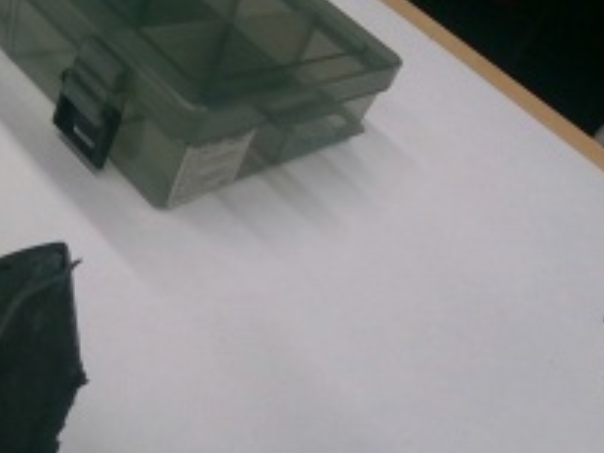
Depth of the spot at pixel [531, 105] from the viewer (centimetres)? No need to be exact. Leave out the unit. 51
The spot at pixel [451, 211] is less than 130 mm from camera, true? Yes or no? no
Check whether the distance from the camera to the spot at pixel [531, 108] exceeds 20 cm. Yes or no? yes
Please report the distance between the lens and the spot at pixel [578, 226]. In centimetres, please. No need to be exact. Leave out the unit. 35
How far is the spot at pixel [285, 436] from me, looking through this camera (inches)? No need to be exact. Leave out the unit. 7
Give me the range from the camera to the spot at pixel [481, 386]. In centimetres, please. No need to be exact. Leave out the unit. 23
